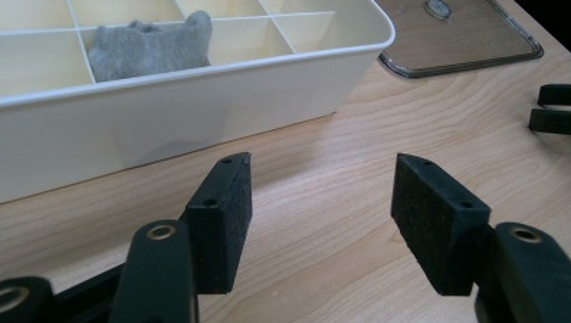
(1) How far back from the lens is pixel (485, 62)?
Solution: I'd estimate 0.365 m.
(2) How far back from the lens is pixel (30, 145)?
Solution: I'd estimate 0.127 m.
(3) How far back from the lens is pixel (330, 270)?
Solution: I'd estimate 0.187 m.
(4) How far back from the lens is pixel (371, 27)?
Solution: I'd estimate 0.211 m.
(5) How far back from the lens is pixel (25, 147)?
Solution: I'd estimate 0.127 m.
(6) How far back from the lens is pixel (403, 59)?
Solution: I'd estimate 0.321 m.
